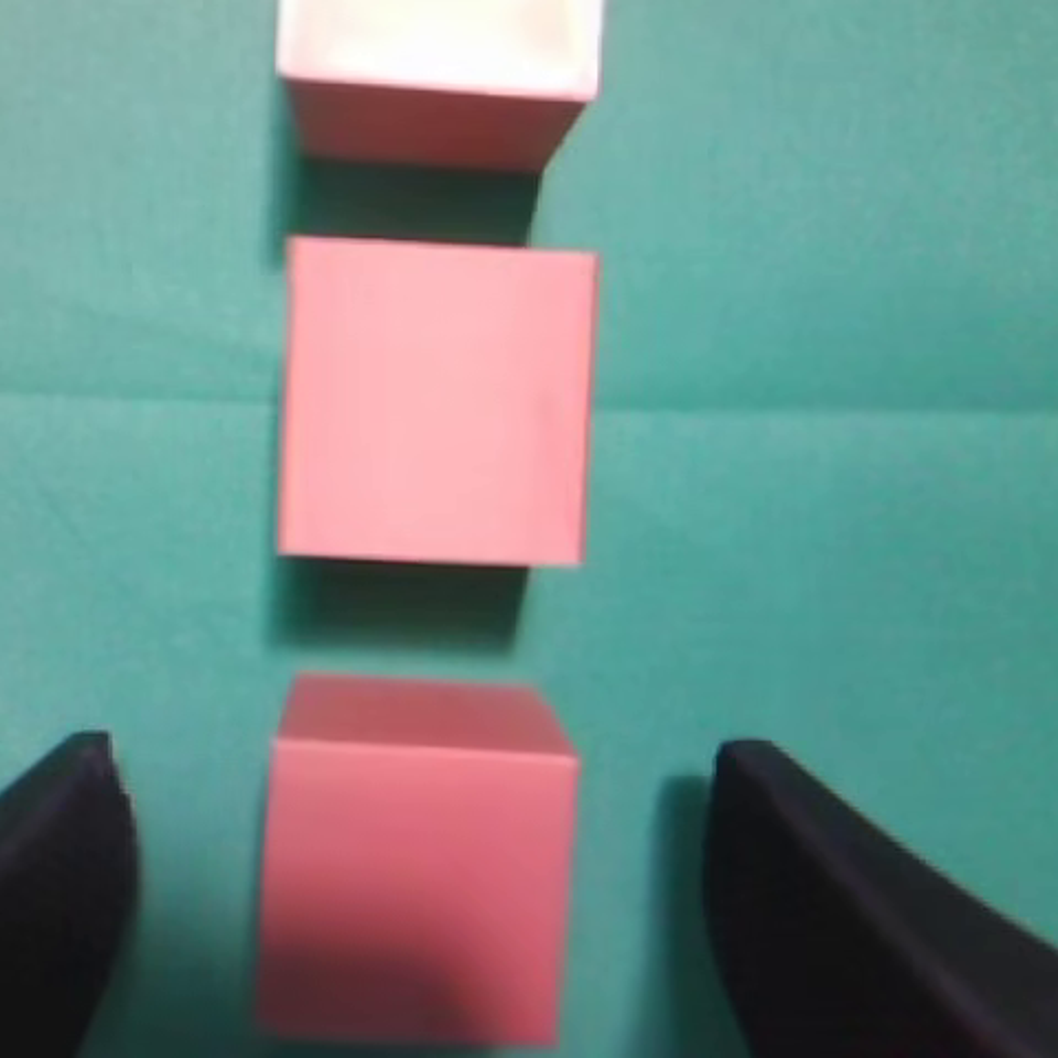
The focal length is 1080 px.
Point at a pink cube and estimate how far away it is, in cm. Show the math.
Location: (422, 799)
Edge pixels: (266, 853), (569, 873)
Apparent span = √((569 - 266)² + (873 - 853)²) = 304 px
Physical span ≈ 3.0 cm
Depth = focal length × physical span / apparent span = 1080 × 3.0 / 304 = 10.7 cm
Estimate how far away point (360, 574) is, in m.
0.135
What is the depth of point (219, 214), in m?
0.131
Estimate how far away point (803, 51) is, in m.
0.134
